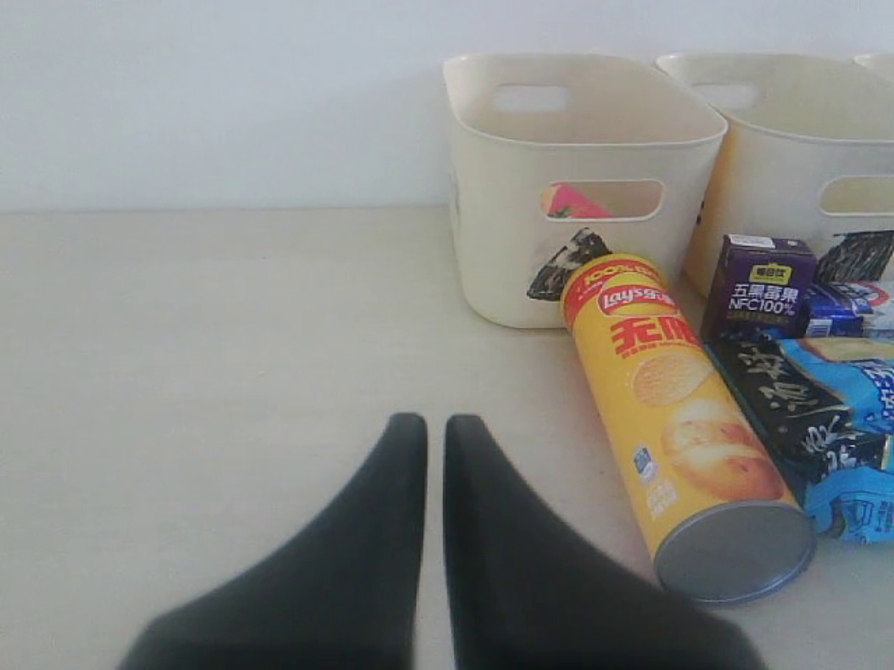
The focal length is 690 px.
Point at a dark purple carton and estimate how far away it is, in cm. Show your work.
Pixel: (764, 272)
Edge pixels: (747, 340), (773, 237)
Span in pixels = √((773 - 747)² + (340 - 237)²) = 106 px
Real span ≈ 6.8 cm
Distance = focal length × real span / span in pixels = 690 × 6.8 / 106 = 44.3 cm
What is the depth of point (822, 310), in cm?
44.4
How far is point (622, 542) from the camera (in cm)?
34.1
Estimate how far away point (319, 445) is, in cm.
39.7
